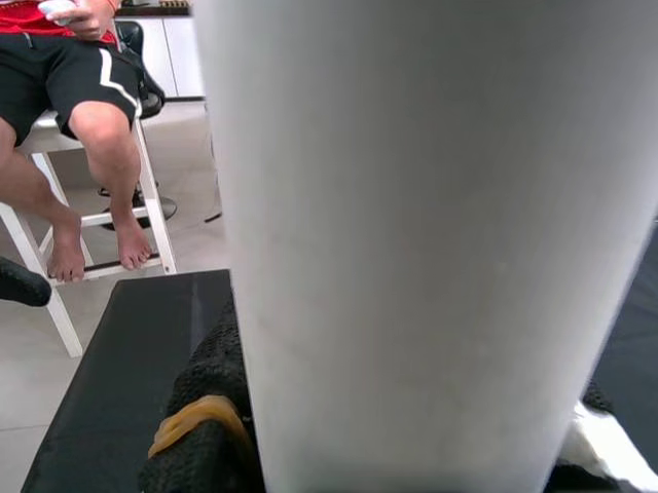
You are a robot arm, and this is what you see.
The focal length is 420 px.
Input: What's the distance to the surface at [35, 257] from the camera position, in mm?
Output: roughly 1079 millimeters
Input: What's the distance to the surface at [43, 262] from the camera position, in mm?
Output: roughly 1110 millimeters
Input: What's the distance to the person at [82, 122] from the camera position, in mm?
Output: roughly 886 millimeters
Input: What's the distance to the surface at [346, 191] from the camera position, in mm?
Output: roughly 48 millimeters
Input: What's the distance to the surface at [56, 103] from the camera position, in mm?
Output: roughly 902 millimeters
